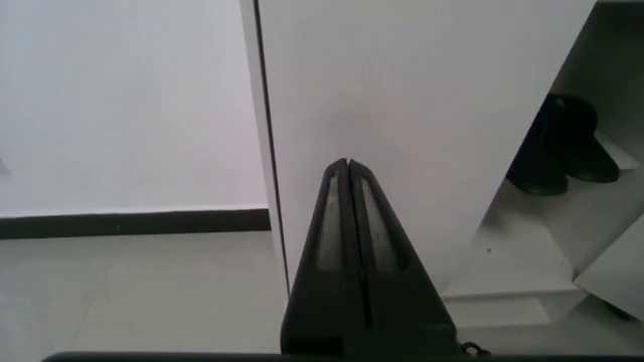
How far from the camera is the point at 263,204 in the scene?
2.552 feet

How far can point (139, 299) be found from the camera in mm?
701

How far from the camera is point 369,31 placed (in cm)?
24.6

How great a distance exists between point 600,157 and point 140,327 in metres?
0.840

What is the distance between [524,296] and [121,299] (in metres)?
0.800

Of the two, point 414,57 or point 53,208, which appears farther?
point 53,208

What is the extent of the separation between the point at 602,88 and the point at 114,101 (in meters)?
0.835

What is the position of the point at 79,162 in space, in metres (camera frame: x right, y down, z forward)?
(-0.497, -0.046, 0.678)

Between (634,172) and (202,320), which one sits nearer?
(634,172)

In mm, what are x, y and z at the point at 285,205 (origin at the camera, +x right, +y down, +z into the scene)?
(-38, 22, 357)

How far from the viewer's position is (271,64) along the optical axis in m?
0.253

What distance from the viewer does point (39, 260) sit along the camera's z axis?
763mm

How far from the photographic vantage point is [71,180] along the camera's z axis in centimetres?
70.9

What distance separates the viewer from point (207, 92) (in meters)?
0.589

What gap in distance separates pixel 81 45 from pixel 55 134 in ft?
0.678

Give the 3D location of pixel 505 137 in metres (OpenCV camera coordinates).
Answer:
(0.184, -0.047, 0.326)

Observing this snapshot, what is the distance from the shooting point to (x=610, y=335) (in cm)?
66.9

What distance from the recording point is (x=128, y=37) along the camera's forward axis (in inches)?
20.54

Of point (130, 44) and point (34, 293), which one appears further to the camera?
point (34, 293)

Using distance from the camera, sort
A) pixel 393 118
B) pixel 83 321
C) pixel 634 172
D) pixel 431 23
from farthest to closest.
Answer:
pixel 83 321 → pixel 634 172 → pixel 393 118 → pixel 431 23

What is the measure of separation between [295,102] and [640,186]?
0.524 meters

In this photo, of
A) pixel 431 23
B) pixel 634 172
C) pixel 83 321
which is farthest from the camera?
pixel 83 321

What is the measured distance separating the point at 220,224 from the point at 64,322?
14.15 inches
